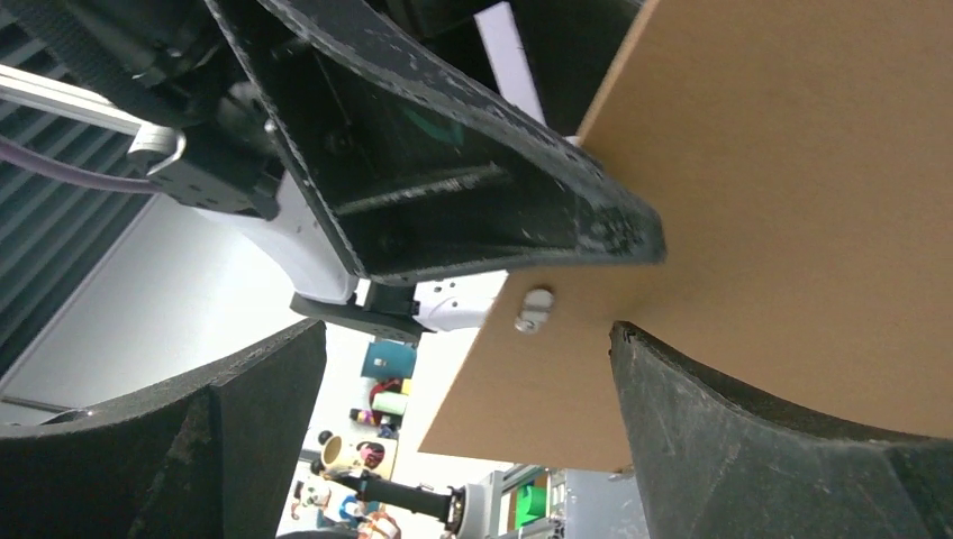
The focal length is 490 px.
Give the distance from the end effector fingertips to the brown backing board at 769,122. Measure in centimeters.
The gap is 9.5 cm.
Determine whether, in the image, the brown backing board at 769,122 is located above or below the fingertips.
In the image, the brown backing board at 769,122 is above the fingertips.
